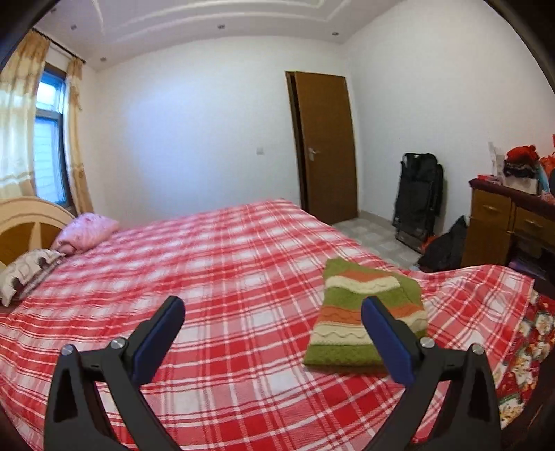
The estimated depth of the point at (339, 402) from the camera is twenty-three centimetres.
The front-to-back separation from the point at (99, 232) back to the point at (214, 71) is seventy-one centimetres.
Comparing the point at (318, 221) with the point at (190, 190), the object at greater depth is the point at (190, 190).
Comparing how far the point at (92, 195) and the point at (104, 195) are from the camera, the nearer is the point at (92, 195).
